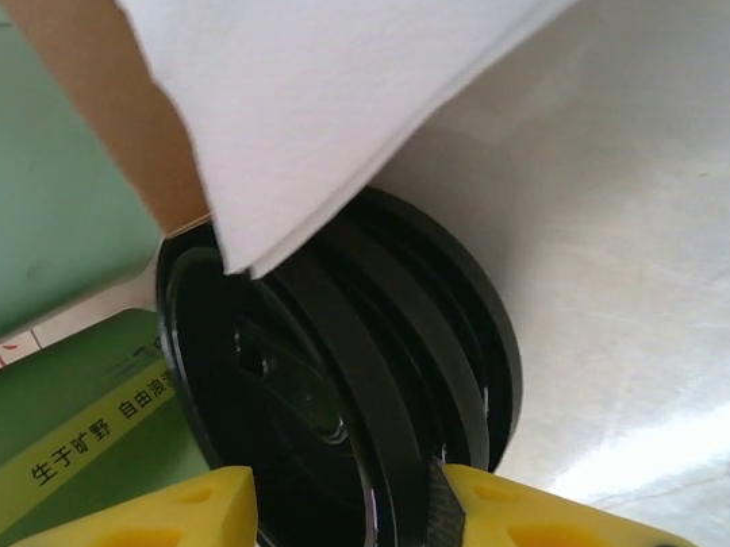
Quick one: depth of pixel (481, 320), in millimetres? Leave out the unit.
114

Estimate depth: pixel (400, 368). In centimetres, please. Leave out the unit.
9.9

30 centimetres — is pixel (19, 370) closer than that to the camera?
Yes.

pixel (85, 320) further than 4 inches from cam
Yes.

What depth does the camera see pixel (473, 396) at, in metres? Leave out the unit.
0.103

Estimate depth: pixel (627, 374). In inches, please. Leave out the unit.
4.9

